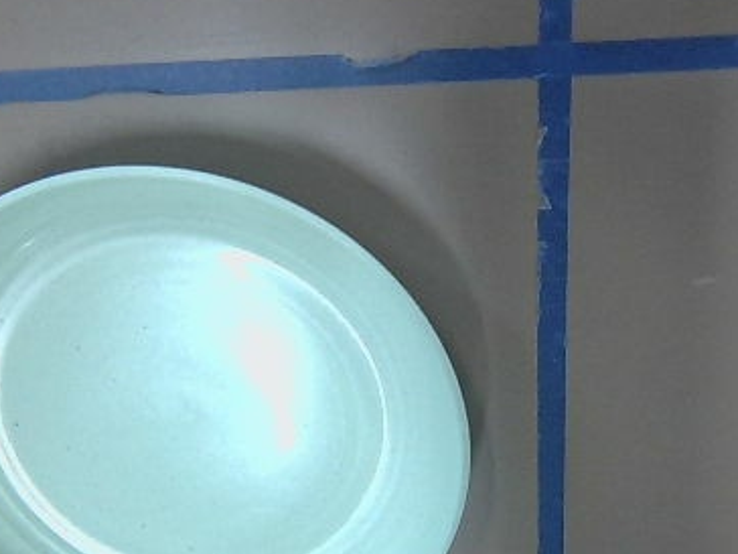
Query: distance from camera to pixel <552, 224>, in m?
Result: 0.303 m
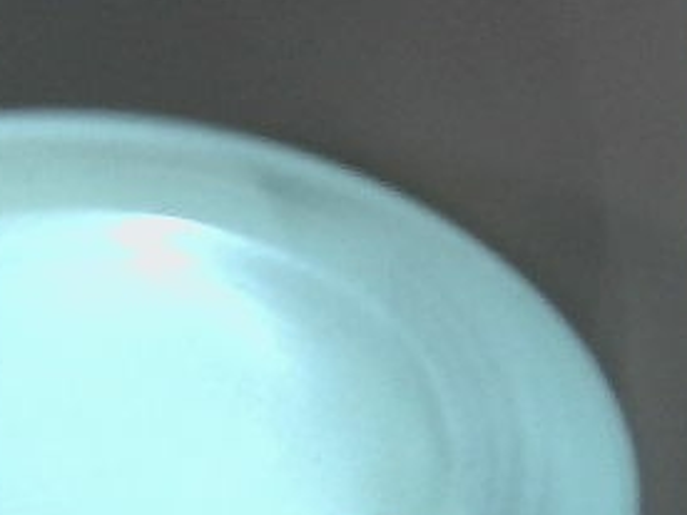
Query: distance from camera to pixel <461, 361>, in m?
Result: 0.205 m
